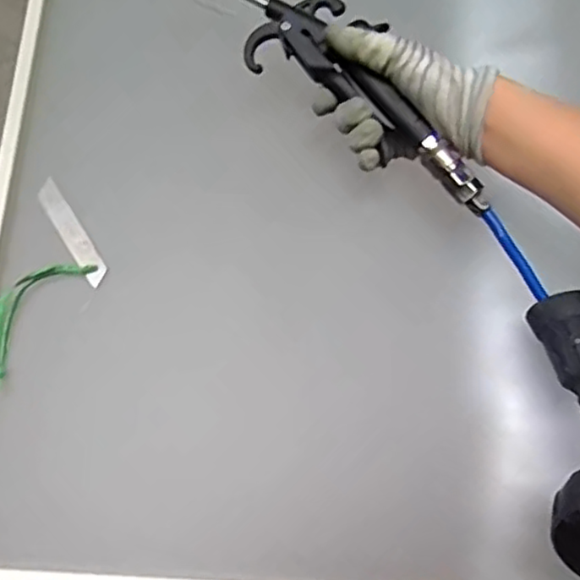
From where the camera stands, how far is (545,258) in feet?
1.767

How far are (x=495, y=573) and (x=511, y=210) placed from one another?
0.276m

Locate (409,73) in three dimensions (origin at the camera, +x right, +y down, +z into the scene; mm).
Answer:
(83, -149, 469)

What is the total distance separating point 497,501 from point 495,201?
0.233 meters

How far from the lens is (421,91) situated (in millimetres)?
473

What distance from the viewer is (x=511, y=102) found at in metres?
0.463

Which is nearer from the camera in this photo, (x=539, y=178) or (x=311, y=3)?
(x=539, y=178)

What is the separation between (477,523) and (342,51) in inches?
14.30

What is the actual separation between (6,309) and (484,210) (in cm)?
36.3

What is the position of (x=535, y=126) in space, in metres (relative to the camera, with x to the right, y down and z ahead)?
(0.162, -0.108, 0.450)

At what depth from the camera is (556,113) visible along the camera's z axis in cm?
44.6

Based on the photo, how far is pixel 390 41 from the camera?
47.3 cm

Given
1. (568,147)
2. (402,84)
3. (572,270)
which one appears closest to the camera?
(568,147)

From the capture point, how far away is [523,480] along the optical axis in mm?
487

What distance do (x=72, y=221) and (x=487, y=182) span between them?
1.088 ft

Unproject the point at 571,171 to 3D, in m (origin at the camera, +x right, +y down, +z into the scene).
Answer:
(0.179, -0.075, 0.434)

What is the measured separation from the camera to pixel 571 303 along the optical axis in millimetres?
460

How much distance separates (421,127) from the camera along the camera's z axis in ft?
1.620

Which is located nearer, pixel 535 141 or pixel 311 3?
pixel 535 141

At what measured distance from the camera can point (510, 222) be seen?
0.544 m

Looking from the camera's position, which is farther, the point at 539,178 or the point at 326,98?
the point at 326,98

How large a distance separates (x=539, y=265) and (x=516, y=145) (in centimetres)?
12.6

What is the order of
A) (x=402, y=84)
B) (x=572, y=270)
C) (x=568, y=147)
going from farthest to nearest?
1. (x=572, y=270)
2. (x=402, y=84)
3. (x=568, y=147)
